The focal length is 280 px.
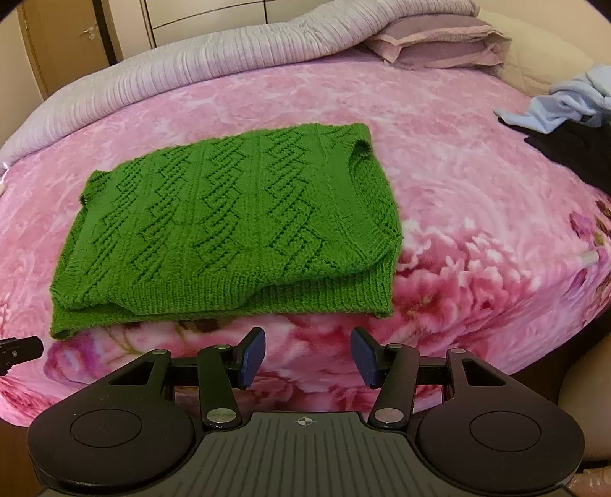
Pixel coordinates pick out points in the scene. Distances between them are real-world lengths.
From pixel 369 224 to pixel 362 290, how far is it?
0.191 ft

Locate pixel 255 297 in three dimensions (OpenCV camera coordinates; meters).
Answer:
(-0.037, 0.024, 0.211)

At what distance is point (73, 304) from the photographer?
207 mm

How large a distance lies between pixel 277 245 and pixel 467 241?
7.09 inches

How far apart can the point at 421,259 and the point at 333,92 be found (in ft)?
1.53

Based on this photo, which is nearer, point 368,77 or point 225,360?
point 225,360

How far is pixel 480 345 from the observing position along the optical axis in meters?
0.27

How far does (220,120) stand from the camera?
48.6 cm

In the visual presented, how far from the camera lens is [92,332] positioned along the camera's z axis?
0.21 meters

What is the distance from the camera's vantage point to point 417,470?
0.04 meters

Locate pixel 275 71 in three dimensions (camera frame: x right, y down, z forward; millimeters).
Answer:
(-79, -541, 658)

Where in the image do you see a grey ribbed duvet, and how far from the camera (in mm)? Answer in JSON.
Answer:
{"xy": [229, 65], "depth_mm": 654}

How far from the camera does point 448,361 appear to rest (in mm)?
81

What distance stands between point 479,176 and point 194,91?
0.71m

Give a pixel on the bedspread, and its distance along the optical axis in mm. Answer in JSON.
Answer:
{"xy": [458, 191], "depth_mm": 288}

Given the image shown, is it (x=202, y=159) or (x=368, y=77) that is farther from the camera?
(x=368, y=77)

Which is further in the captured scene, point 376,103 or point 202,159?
point 376,103

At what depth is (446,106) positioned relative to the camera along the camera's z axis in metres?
0.47

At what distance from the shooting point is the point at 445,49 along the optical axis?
0.62 metres
